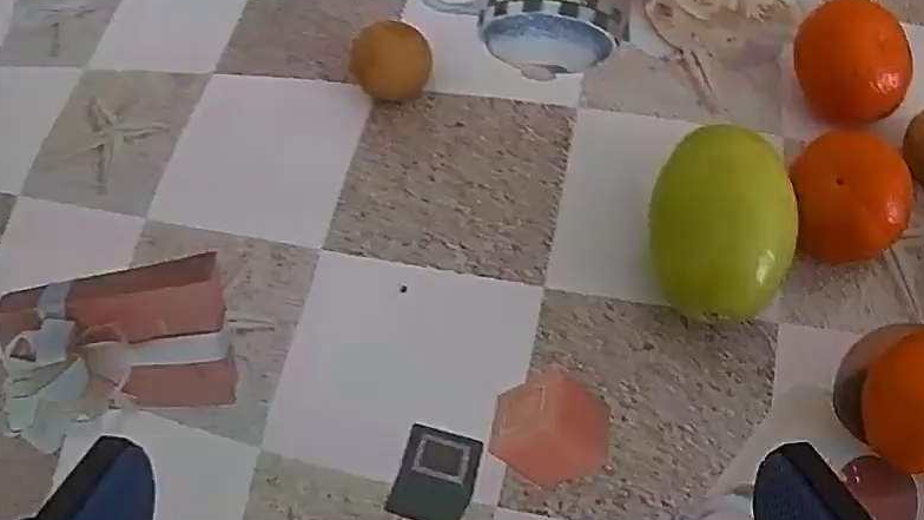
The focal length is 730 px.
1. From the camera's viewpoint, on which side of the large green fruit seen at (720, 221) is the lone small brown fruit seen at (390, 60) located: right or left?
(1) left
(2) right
1
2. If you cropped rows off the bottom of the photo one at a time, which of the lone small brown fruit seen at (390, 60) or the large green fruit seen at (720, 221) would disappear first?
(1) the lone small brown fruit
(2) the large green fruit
2
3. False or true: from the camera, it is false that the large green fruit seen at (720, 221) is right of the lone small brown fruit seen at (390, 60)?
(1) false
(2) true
1
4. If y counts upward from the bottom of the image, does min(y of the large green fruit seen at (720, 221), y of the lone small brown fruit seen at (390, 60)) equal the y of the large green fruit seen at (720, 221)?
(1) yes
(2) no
1
